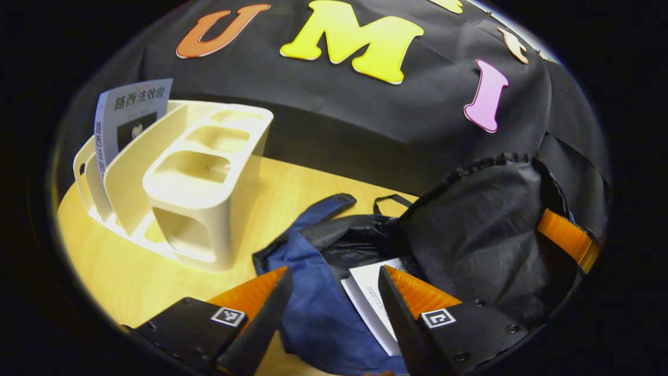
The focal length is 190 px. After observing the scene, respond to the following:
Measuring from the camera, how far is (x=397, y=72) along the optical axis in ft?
1.241

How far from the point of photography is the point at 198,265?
0.168m

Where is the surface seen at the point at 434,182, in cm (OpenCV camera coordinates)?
(33.0, -2.4, 54.8)

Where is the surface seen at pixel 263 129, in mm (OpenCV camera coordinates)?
(-97, -93, 231)

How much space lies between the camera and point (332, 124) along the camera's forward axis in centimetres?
44.9

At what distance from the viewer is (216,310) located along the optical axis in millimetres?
57

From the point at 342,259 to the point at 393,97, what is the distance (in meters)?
0.439

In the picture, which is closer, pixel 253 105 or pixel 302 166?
pixel 253 105

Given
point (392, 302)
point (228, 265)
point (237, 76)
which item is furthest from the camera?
point (237, 76)

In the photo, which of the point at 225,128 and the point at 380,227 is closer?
the point at 225,128

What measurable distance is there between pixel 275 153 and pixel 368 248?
0.375 m

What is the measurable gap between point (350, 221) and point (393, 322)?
202 mm

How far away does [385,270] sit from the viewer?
12.8 cm

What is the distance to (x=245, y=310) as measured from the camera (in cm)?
6.9

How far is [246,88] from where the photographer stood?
1.242 ft

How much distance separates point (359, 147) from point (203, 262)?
0.454 m

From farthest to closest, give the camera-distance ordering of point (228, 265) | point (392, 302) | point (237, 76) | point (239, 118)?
point (237, 76)
point (239, 118)
point (228, 265)
point (392, 302)

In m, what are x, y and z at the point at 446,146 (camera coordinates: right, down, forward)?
(0.333, -0.146, 0.464)

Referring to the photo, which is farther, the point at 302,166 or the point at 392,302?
the point at 302,166

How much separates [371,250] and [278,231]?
0.516 feet

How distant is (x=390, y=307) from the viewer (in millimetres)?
92

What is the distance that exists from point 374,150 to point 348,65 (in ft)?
0.920

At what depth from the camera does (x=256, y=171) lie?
28.0 centimetres
